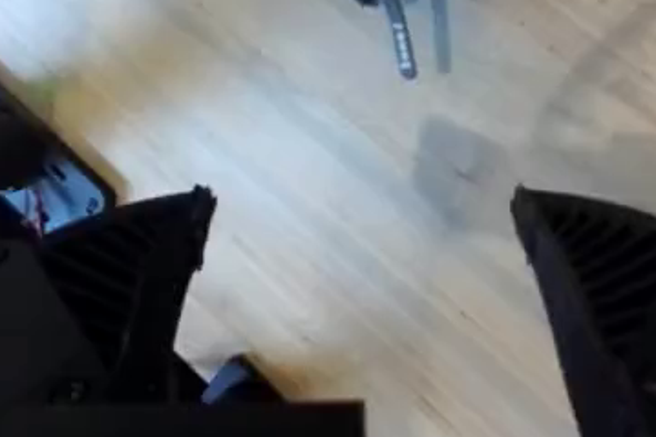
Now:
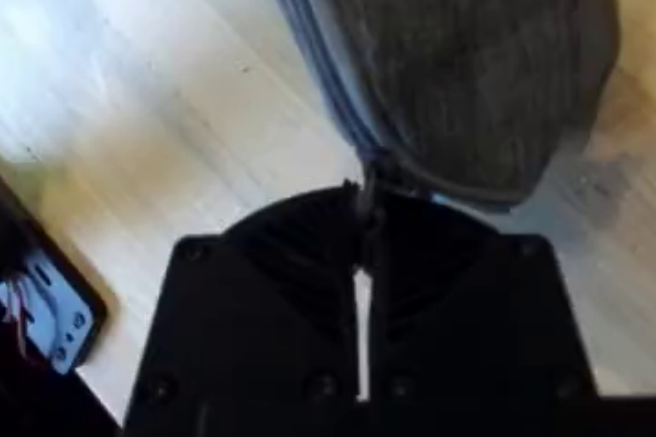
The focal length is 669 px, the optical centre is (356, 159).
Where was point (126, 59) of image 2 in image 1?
out of view
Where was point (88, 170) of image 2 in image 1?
[97, 70]
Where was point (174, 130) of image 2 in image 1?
[172, 16]
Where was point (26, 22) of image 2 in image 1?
out of view
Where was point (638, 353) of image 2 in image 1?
[534, 105]
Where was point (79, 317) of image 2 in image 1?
[92, 202]
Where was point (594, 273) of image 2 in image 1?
[497, 50]
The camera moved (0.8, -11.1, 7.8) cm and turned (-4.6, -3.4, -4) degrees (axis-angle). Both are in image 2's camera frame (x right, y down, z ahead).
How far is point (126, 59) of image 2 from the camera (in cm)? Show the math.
Match in image 1: out of view, so can't triangulate
Estimated depth ~ 32.7 cm
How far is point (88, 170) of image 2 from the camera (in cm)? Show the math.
Match in image 1: (97, 70)
Lens distortion: small
Corrected for the turn = (97, 70) rotated by (4.6, 3.4, 4) degrees = (147, 1)
Shift in y = 1 - 170 = -169 px
Pixels from centre = 1 - 159 = -158 px
Depth = (focal length * move down - pixels from centre * move ahead) / shift = (669 * (-11.1) - (-158) * 7.8) / (-169) = (-7425.9 - (-1232.4)) / (-169) = -6193.5 / (-169) = 36.6 cm
